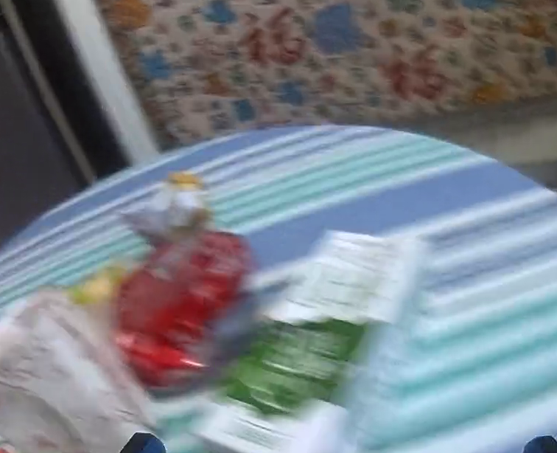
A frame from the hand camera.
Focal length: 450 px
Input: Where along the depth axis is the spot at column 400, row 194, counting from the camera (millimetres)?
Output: 296mm
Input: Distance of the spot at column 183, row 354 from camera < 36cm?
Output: yes
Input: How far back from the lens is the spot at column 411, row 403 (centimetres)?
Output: 16.8cm
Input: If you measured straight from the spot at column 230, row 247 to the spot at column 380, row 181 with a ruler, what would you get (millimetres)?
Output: 146mm
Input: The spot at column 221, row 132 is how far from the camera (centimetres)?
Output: 93.1cm
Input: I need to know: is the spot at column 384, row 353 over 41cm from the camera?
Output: no
